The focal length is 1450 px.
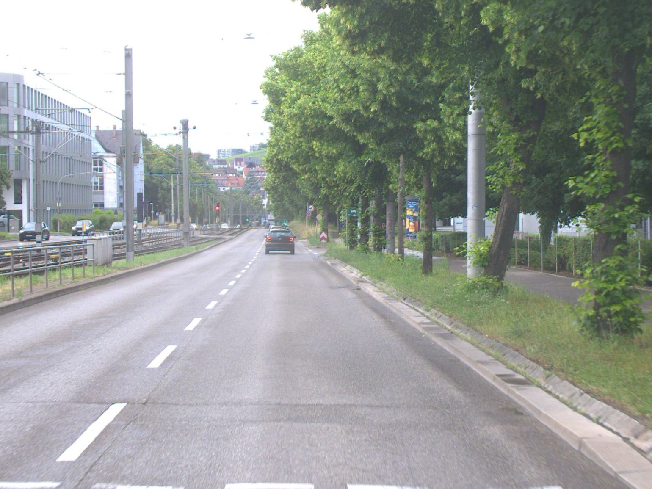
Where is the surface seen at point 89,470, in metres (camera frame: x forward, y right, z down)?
(8.95, -1.46, 1.39)

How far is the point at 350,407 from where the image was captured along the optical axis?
12.1m

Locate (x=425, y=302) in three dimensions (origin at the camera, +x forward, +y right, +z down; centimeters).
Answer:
(2629, 180, 104)

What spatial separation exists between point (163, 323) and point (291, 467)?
44.2 ft

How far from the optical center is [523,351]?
15741 millimetres

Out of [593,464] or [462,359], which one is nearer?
[593,464]

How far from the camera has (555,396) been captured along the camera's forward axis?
1263cm

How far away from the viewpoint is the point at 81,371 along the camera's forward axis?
15.1 meters

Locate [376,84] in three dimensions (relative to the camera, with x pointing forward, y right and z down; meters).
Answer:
(35.33, 1.22, -3.87)

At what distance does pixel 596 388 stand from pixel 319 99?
4061cm

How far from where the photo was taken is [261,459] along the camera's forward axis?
376 inches

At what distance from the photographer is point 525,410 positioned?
1221cm

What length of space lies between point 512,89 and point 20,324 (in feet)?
33.2

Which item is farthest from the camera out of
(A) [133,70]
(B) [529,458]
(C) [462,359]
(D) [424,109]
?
(A) [133,70]

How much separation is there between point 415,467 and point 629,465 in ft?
4.37

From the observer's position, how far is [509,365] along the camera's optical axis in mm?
15100

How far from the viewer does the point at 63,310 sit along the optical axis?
25501mm

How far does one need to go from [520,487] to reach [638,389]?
3567mm

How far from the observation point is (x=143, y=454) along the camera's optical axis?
9621mm

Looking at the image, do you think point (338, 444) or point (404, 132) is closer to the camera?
point (338, 444)

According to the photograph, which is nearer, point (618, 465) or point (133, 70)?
point (618, 465)

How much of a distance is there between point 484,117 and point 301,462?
77.5ft

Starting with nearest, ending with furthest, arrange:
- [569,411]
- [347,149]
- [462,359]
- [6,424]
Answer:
[6,424] < [569,411] < [462,359] < [347,149]
